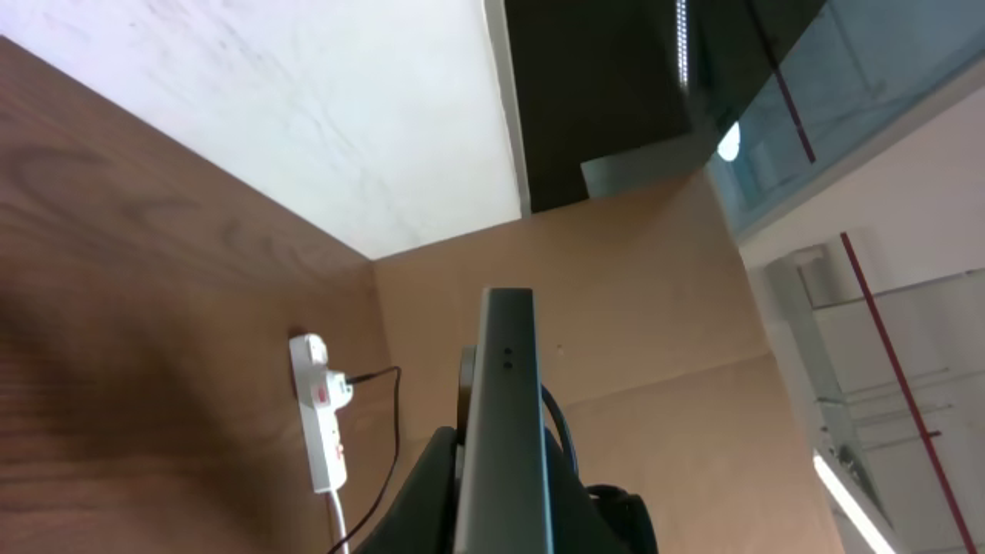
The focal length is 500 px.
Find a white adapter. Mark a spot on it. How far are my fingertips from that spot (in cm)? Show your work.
Where the fingertips would meet: at (491, 454), depth ≈ 9.5 cm
White adapter: at (323, 390), depth ≈ 64.3 cm
Ahead = object depth - fingertip depth = 64.3 - 9.5 = 54.8 cm
Right of the fingertips ≈ -22.1 cm
Down from the fingertips ≈ 11.1 cm
Distance = √(ahead² + right² + down²) = √(54.8² + (-22.1)² + 11.1²) = 60.1 cm
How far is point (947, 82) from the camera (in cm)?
112.2
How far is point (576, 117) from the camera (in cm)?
78.9
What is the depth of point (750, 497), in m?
0.94
